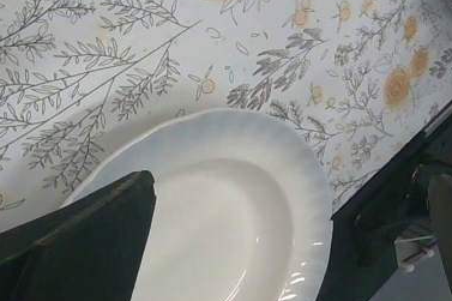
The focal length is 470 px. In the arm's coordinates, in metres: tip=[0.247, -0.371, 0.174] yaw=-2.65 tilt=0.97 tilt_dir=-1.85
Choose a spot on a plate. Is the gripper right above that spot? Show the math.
Plate: pixel (239, 242)
Spot straight below the gripper: (94, 113)
Offset right in the picture ~ 0.088 m
Offset up in the picture ~ -0.105 m
Picture right, in the arm's axes = (cos(yaw), sin(yaw)) = (cos(-2.65), sin(-2.65)) = (-0.882, -0.472)
Picture up, in the arm's axes = (-sin(yaw), cos(yaw)) = (0.472, -0.882)
Move = offset right * picture right + offset up * picture up = 0.088 * (-0.882, -0.472) + (-0.105) * (0.472, -0.882) = (-0.127, 0.051) m
Target = tip + move = (0.247, -0.371) + (-0.127, 0.051) = (0.120, -0.320) m
Length of the move = sqrt((-0.127)**2 + 0.051**2) = 0.137 m
Lined up (within 0.02 m)? 0.137 >= 0.02, so no
